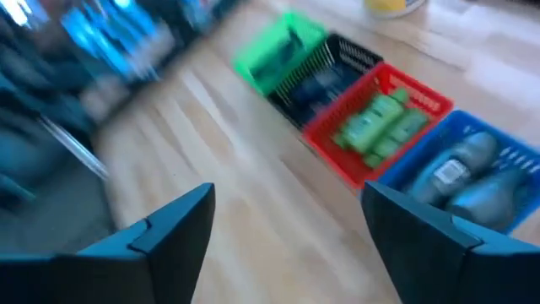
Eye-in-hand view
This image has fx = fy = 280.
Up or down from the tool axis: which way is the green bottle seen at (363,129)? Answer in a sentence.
It's down in the gripper's frame.
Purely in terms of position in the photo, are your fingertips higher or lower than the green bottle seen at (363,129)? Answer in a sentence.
In the photo, the fingertips appear lower than the green bottle seen at (363,129).
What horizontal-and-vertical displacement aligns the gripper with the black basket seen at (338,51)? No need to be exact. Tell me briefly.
About 4 inches right and 2 inches up.
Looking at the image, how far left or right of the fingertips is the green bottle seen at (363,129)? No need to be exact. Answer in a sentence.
I'd say 5 inches right.
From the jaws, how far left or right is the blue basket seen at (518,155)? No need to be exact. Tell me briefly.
Looks like 9 inches right.
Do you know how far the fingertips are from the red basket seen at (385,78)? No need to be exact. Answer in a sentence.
I estimate 13 inches.
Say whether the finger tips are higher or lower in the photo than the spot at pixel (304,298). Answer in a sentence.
In the photo, the finger tips appear higher than the spot at pixel (304,298).
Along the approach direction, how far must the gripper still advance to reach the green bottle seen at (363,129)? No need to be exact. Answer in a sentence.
That'd be 10 inches.
